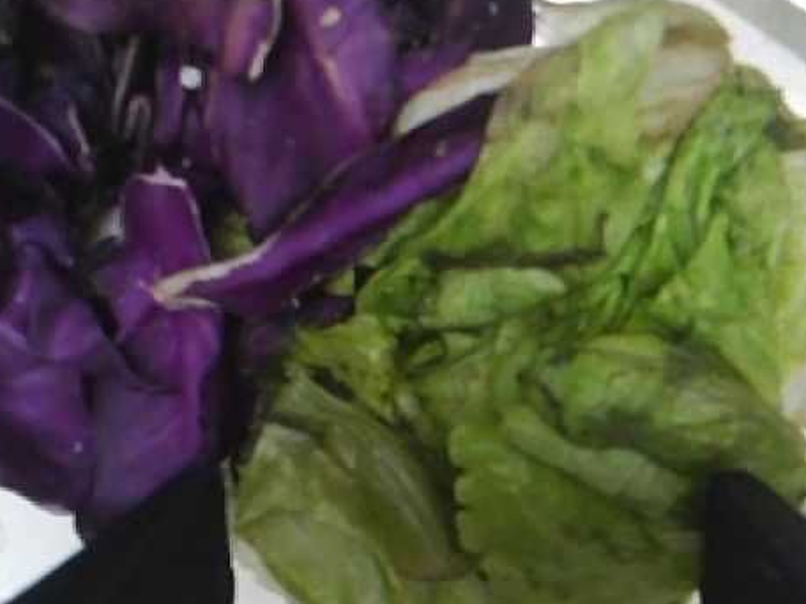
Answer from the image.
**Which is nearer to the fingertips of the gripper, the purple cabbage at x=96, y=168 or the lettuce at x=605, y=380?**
The lettuce.

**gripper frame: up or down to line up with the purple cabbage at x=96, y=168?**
Up.

